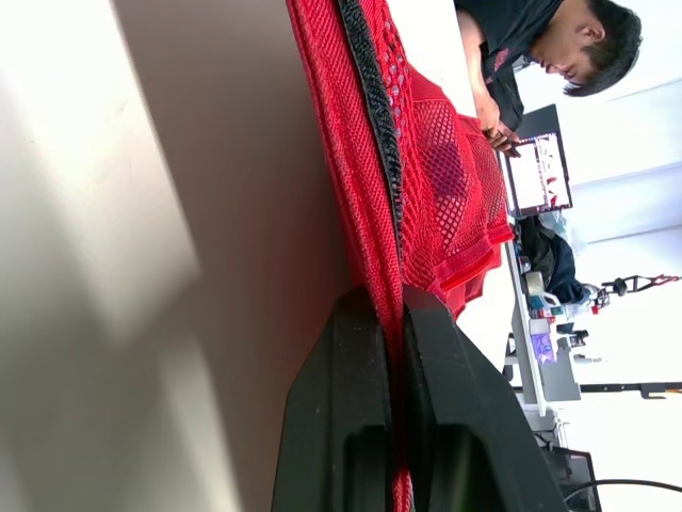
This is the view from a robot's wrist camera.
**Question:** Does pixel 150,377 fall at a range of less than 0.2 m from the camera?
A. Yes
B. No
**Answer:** A

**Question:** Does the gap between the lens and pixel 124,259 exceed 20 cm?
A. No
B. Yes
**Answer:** A

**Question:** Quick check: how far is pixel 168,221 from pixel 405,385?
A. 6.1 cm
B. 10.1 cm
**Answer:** A

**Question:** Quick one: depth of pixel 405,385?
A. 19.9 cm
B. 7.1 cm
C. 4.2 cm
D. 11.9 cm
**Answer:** B

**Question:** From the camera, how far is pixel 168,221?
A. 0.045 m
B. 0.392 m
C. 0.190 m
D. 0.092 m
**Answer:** D

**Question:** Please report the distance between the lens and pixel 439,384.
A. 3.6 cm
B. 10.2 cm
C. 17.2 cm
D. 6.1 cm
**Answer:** D

